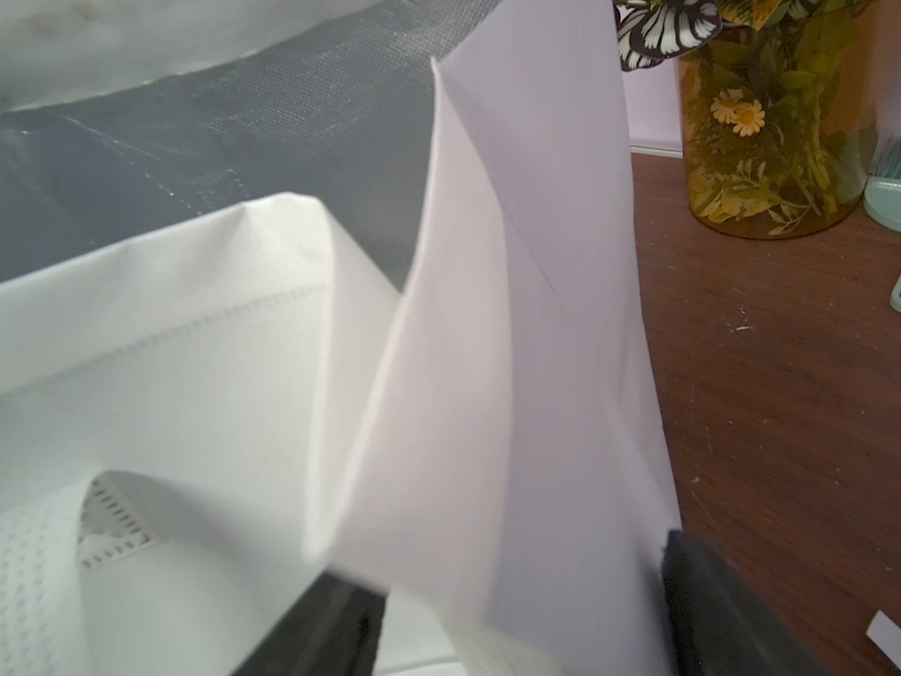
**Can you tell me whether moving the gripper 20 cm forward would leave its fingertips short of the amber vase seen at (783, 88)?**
Yes

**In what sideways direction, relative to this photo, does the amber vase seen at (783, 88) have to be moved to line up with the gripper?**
left

